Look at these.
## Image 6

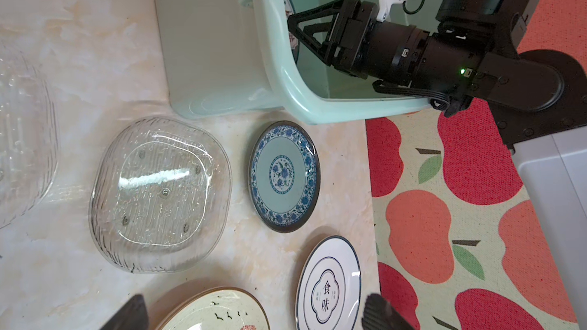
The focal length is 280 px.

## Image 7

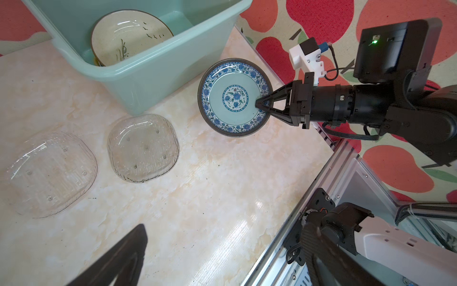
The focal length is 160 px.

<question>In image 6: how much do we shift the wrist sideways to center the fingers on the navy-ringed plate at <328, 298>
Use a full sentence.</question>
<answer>For the fingers to line up with the navy-ringed plate at <328, 298>, the hand should shift 12.6 cm right.</answer>
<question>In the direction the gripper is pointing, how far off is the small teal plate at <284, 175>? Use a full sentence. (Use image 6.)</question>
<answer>The approach-axis offset between the TCP and the small teal plate at <284, 175> is 29.7 cm.</answer>
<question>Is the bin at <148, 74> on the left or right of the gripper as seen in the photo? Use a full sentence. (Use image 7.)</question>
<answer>With the gripper as reference, the bin at <148, 74> sits to the left.</answer>
